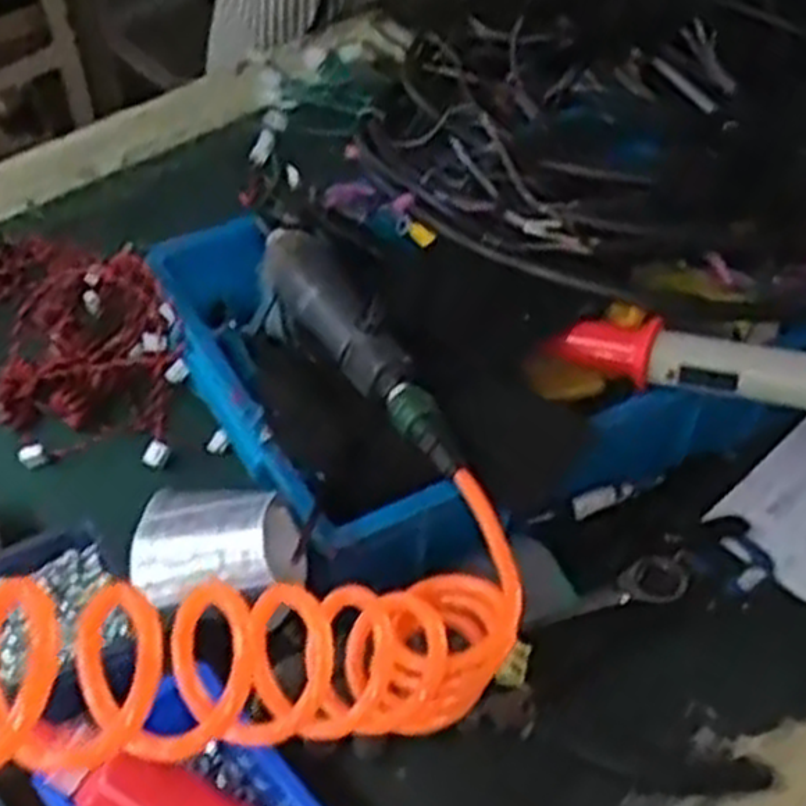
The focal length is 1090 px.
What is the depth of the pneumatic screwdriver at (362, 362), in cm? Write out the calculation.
Edge pixels: (269, 235), (461, 469)
Physical span across the line of sight ≈ 17.6 cm
Apparent span = sqrt((461 - 269)^2 + (469 - 235)^2) = 303 px
Distance from the camera = focal length * physical span / apparent span = 1090 * 17.6 / 303 = 63.3 cm
